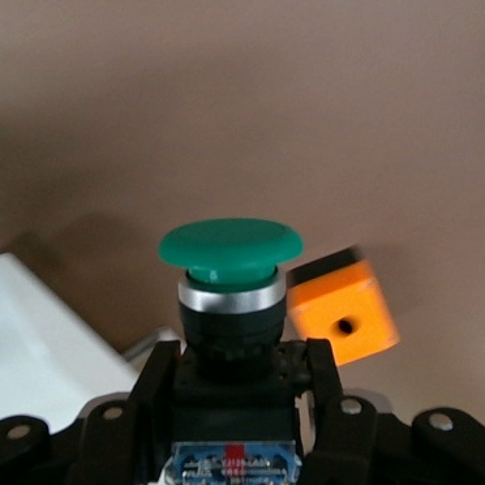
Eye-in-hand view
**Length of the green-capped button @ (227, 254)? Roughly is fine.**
0.04 m

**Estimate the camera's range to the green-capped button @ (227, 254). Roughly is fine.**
0.12 m

